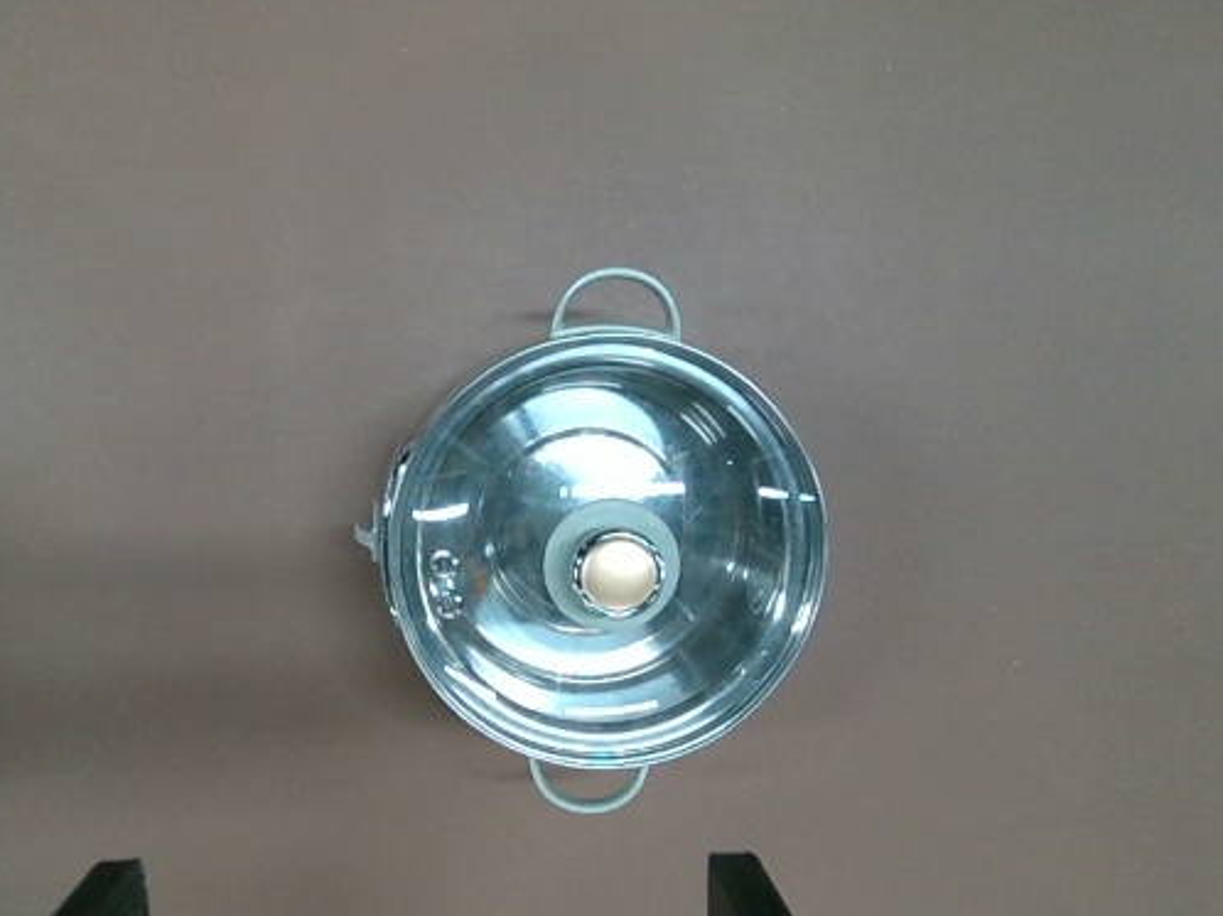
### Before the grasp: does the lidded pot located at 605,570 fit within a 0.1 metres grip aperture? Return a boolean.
False

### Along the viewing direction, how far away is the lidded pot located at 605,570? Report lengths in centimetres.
46.8 centimetres

